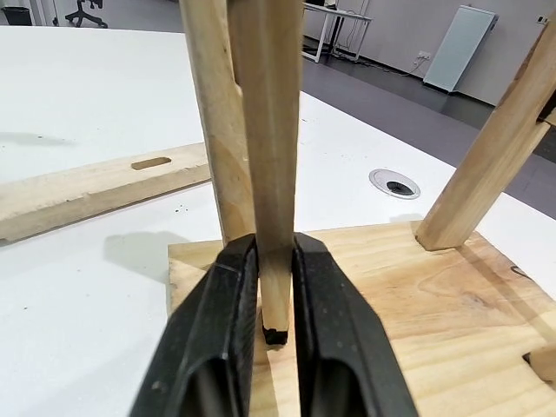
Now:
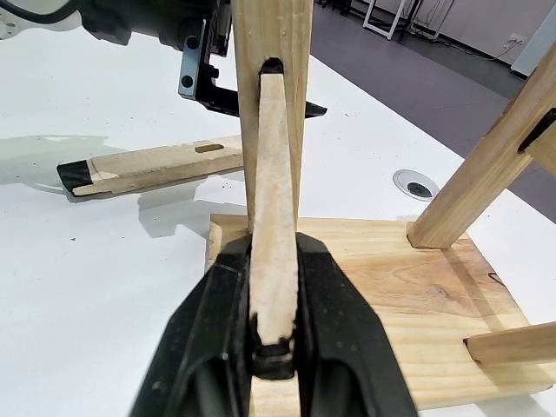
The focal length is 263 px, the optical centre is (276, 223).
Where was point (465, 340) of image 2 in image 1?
[525, 356]
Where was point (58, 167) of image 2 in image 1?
out of view
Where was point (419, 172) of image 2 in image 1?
[393, 170]
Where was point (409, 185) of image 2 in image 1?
[388, 184]
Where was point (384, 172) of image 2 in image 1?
[359, 173]
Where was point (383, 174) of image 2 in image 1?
[358, 175]
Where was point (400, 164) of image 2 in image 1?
[371, 164]
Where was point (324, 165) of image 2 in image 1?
hidden
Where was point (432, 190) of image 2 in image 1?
[411, 187]
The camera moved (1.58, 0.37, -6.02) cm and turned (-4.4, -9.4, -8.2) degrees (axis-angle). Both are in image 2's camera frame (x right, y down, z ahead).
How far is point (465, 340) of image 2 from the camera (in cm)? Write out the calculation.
In image 1: (525, 356)
Lens distortion: small
Corrected for the turn = (525, 356) rotated by (4.4, 9.4, 8.2) degrees = (582, 395)
Disparity in x = 582 − 465 = 117 px
Pixels from centre = 582 − 276 = 306 px
Depth = (focal length × move right − pixels from centre × move ahead) / disparity = (263 × 1.58 − 306 × (-6.02)) / 117 = (415.54 − (-1842.12)) / 117 = 2257.66 / 117 = 19.3 cm
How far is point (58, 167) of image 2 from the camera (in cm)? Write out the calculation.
In image 1: out of view, so can't triangulate
Estimated depth ≈ 22.2 cm
